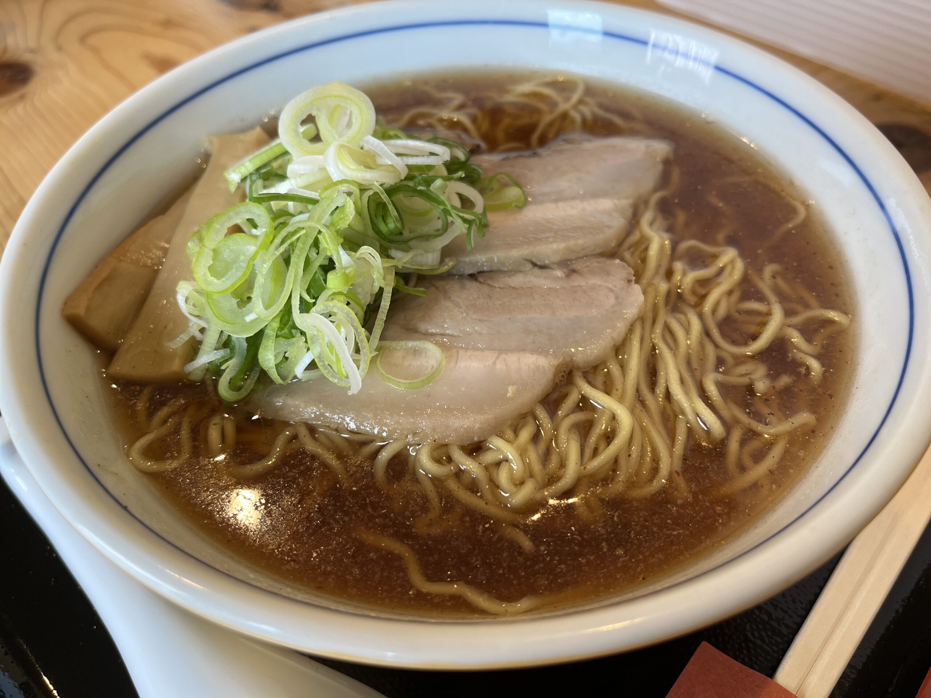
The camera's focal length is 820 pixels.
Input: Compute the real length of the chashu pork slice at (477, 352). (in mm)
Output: Roughly 88 millimetres.
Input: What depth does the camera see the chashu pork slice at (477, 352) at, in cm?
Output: I'd estimate 17.9 centimetres.
